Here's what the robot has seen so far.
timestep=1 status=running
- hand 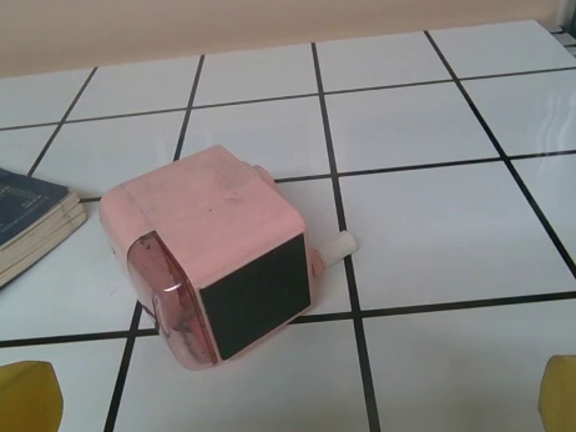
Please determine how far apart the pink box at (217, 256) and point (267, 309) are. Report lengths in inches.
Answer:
~1.5 inches
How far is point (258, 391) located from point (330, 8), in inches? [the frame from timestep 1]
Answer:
~14.4 inches
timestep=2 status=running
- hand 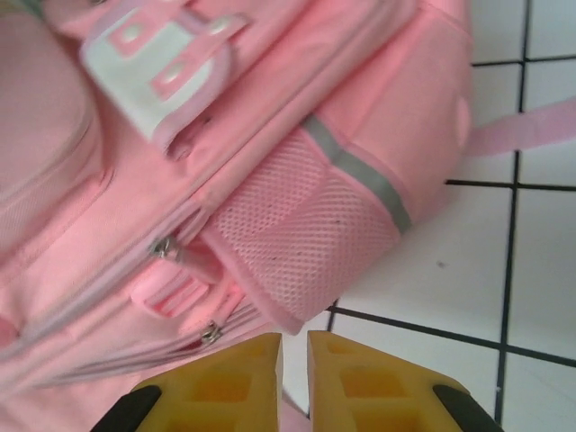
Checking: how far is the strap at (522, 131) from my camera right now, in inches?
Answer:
~9.3 inches
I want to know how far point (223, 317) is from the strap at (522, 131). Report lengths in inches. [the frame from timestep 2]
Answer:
~8.9 inches
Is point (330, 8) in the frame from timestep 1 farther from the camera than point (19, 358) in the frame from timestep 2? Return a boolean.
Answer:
true
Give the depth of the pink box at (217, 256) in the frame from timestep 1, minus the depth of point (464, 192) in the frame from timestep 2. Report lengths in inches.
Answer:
-2.4 inches
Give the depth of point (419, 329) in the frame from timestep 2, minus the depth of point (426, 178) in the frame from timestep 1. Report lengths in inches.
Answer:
-2.5 inches
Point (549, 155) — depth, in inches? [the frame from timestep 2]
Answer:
~8.8 inches
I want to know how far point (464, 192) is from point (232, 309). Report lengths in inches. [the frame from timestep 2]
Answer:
~6.6 inches
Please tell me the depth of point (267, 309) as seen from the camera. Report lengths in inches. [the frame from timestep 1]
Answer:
~7.8 inches
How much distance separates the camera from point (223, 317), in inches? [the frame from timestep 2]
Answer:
~7.8 inches
